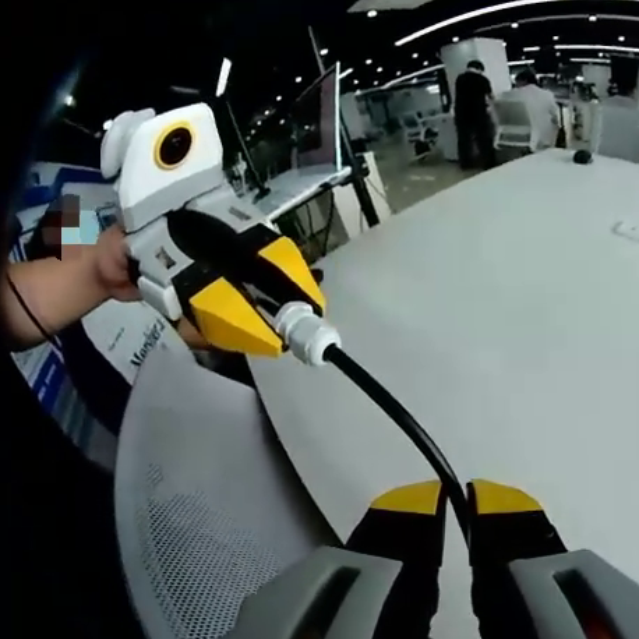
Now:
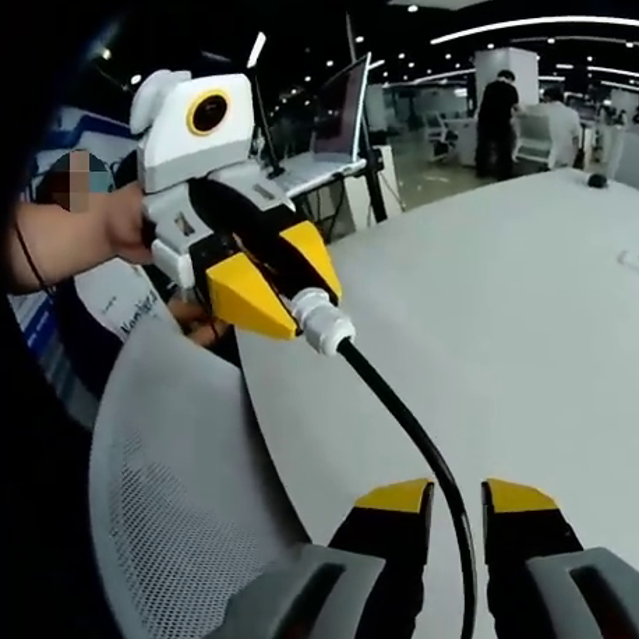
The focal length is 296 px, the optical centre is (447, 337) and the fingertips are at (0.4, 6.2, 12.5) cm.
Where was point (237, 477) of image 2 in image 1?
[264, 491]
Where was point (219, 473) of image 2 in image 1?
[245, 491]
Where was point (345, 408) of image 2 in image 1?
[359, 411]
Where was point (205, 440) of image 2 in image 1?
[228, 461]
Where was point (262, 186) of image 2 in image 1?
[238, 208]
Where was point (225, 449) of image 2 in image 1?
[248, 467]
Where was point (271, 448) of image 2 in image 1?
[294, 460]
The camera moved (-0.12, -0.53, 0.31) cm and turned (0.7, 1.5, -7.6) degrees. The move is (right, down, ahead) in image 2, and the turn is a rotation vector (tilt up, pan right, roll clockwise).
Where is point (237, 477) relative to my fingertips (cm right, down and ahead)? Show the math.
In image 1: (264, 491)
Lens distortion: too large to triangulate
Estimated depth: about 20.9 cm
Right of the camera: about -20.3 cm
Down from the camera: about 13.6 cm
From the fingertips = (right, down, depth) - fingertips = (-20.3, 13.6, 20.9) - (0.4, 6.2, 12.5) = (-20.7, 7.4, 8.4) cm
Between the fingers? no
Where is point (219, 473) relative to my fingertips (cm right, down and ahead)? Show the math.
In image 1: (245, 491)
Lens distortion: too large to triangulate
Estimated depth: about 19.4 cm
Right of the camera: about -21.4 cm
Down from the camera: about 12.8 cm
From the fingertips = (right, down, depth) - fingertips = (-21.4, 12.8, 19.4) - (0.4, 6.2, 12.5) = (-21.8, 6.6, 6.9) cm
Between the fingers? no
